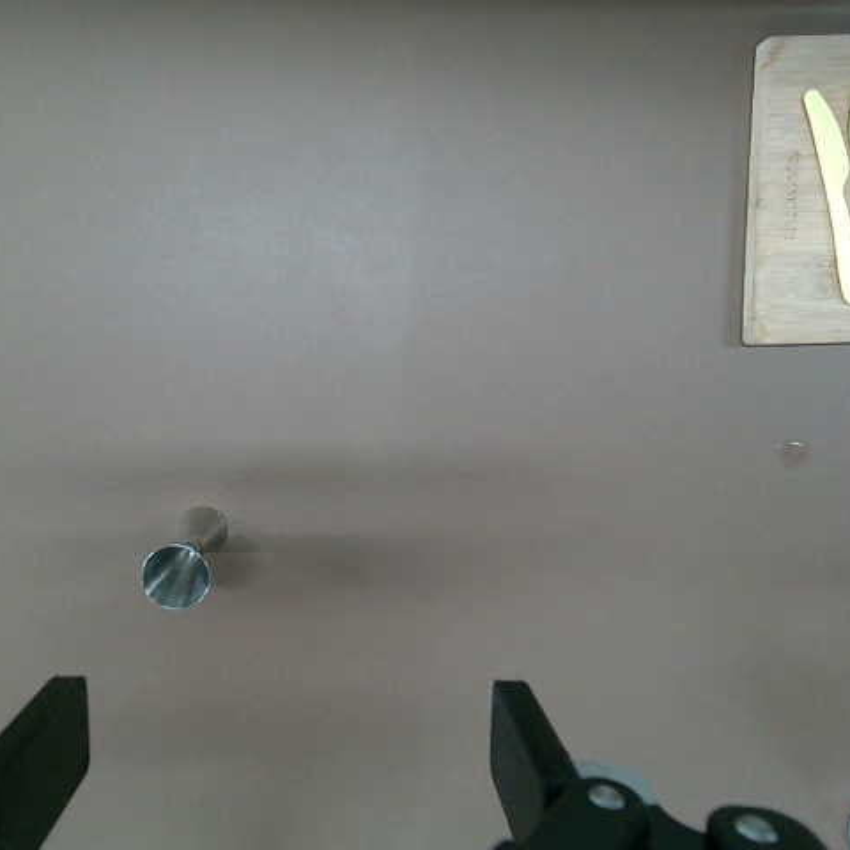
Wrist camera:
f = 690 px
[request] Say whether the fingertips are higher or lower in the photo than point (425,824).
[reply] The fingertips are higher in the photo.
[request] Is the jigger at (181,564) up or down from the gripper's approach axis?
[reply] Go down.
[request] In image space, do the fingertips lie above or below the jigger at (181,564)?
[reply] The fingertips appear below the jigger at (181,564) in the picture.
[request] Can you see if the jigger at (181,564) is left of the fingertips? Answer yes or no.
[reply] yes
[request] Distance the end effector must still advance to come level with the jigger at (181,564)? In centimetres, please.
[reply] Looks like 31.9cm.
